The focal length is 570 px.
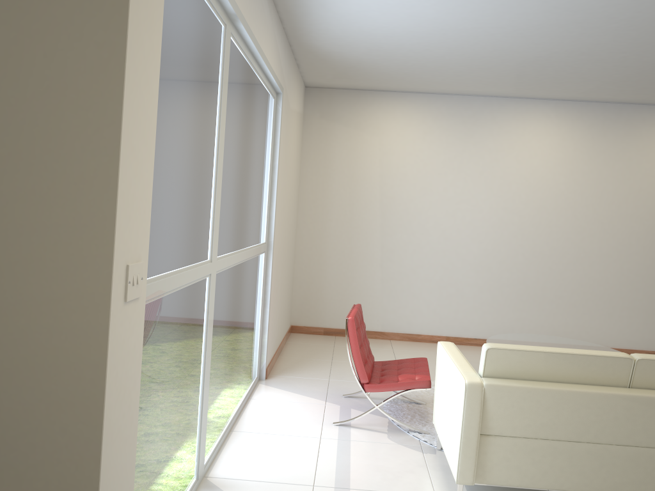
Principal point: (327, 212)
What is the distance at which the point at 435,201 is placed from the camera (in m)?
7.25

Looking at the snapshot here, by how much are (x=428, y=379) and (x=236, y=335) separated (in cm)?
144

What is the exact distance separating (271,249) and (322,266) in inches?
85.5

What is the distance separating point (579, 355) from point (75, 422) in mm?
2502

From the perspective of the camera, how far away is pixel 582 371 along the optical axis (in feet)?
9.89

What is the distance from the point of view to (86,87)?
151 centimetres

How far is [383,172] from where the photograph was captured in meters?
7.28

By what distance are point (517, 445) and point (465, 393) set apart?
42 centimetres

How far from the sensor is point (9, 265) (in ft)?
4.97

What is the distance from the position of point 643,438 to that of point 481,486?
3.13 feet

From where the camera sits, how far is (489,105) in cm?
722

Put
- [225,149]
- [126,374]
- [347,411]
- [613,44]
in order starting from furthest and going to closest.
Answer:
[613,44] → [347,411] → [225,149] → [126,374]

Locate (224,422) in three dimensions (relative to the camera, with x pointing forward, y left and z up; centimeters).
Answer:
(383, 70, -142)

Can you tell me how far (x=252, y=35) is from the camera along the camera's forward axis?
366cm

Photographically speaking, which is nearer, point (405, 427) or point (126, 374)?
point (126, 374)

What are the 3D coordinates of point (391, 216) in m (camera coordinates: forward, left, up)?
(7.27, -0.82, -0.06)

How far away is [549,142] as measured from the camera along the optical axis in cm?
718

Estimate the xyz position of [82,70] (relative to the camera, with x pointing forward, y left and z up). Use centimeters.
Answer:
(151, 65, 38)

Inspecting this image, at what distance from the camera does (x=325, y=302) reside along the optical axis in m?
7.30

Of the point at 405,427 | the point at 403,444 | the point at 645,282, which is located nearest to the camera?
the point at 403,444

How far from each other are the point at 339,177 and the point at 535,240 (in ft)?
8.59

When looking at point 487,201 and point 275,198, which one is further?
point 487,201

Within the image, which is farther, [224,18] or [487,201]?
[487,201]
